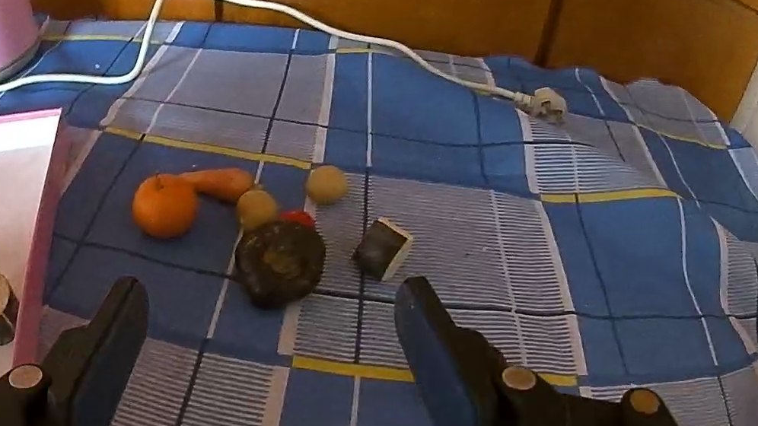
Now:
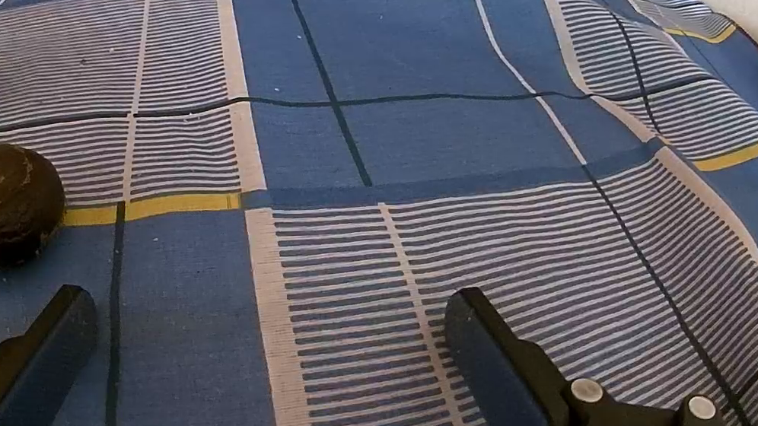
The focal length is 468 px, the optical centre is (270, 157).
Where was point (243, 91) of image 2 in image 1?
[572, 306]
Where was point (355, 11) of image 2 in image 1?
[616, 240]
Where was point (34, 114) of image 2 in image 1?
[449, 298]
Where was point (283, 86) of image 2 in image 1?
[588, 303]
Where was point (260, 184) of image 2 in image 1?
[585, 371]
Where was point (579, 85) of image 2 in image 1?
[724, 309]
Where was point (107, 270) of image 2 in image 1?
hidden
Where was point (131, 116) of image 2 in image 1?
[513, 311]
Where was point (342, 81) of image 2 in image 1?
[614, 301]
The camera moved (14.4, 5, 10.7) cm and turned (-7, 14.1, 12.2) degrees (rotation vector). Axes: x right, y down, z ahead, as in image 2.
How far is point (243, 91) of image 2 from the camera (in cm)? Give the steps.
Match in image 1: (572, 306)
Lens distortion: too large to triangulate
Depth ≈ 17.6 cm
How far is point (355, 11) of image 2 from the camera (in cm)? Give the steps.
Match in image 1: (616, 240)
Lens distortion: too large to triangulate
Depth ≈ 22.4 cm
